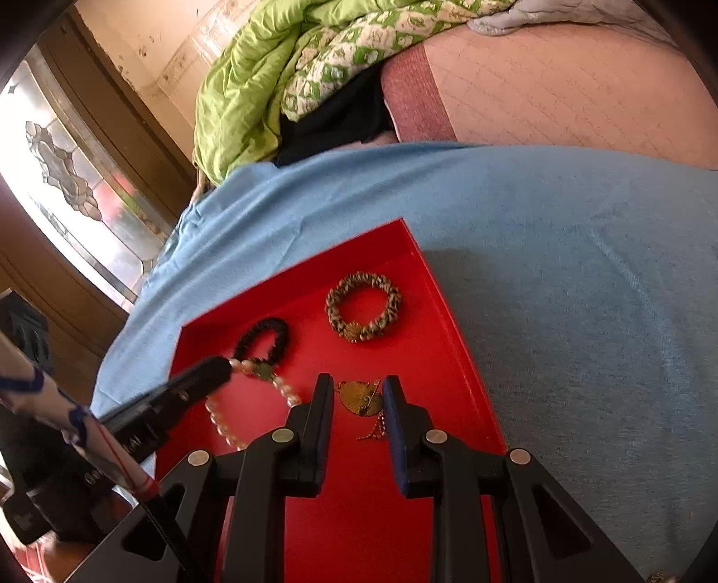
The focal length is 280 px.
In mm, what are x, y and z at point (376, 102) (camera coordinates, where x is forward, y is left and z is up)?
(400, -31, 329)

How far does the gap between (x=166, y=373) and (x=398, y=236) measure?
30.1 cm

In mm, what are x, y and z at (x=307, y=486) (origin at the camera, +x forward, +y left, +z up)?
(62, 14, -54)

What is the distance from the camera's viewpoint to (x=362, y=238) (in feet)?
0.688

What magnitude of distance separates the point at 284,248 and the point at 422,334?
20.5 centimetres

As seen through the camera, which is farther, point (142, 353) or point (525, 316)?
point (142, 353)

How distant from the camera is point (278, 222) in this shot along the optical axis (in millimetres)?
357

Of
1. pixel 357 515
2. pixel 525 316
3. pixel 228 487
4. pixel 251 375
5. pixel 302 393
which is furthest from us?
pixel 251 375

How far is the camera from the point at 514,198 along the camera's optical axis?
21.9 cm

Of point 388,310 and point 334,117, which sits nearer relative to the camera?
point 388,310

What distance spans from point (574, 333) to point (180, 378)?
0.766 ft

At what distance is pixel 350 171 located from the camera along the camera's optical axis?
0.375m

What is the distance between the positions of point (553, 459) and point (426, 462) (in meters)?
0.087

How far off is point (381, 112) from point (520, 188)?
12.08 inches

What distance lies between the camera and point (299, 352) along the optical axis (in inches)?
7.99

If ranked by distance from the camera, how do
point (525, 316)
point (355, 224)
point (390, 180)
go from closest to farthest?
point (525, 316) → point (355, 224) → point (390, 180)

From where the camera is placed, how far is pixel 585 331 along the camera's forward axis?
12.4cm

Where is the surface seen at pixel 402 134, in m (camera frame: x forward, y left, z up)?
(0.407, -0.073, 0.262)

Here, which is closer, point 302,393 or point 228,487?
point 228,487

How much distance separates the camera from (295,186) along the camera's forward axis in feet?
1.262

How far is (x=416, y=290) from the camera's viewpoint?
0.642 ft

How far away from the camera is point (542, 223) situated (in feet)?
0.615

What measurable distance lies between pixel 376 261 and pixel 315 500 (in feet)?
0.585
